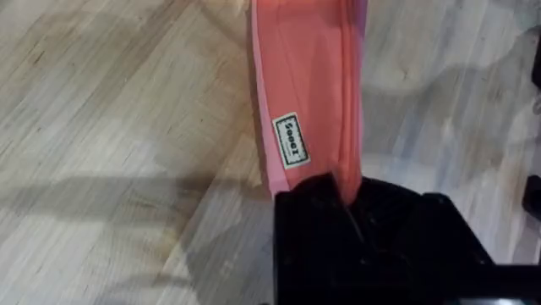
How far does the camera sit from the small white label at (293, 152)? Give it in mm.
The camera is 216 mm from the small white label at (293, 152).
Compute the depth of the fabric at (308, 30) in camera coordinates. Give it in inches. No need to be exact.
Somewhere near 8 in.
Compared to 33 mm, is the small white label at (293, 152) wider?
no
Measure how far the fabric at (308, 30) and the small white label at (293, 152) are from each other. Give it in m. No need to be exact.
Just about 0.08 m.
